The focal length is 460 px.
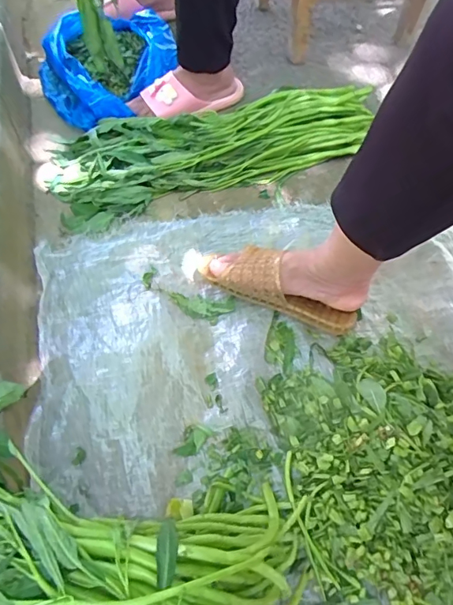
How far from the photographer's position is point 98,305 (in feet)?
2.161

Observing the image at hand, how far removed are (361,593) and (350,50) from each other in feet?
3.392

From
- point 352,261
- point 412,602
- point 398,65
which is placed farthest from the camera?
point 398,65

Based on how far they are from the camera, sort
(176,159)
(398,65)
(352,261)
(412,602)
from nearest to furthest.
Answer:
1. (412,602)
2. (352,261)
3. (176,159)
4. (398,65)

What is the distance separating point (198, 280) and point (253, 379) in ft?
0.609

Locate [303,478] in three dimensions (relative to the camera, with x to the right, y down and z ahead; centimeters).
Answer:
(9.0, 20.6, 54.4)

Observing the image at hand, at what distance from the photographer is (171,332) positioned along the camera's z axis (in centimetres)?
60.7

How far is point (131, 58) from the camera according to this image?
38.40 inches

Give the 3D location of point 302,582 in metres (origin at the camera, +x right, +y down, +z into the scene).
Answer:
(0.079, 0.292, 0.484)

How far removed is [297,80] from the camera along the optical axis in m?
0.971

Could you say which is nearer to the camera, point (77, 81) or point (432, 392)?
point (432, 392)

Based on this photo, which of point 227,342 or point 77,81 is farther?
point 77,81

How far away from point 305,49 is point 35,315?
76.8 centimetres

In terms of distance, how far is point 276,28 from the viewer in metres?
1.091

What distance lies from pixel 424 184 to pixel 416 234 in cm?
8.2

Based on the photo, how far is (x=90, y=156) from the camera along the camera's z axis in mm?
789

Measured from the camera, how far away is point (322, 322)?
636mm

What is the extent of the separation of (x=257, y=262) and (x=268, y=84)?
51.0 cm

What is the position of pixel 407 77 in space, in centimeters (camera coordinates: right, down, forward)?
(14.3, -17.8, 36.8)

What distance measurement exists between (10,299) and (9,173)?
0.713 ft

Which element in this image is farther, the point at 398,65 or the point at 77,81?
the point at 398,65

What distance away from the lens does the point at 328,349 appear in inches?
24.89

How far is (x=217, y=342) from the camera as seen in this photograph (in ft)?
2.088
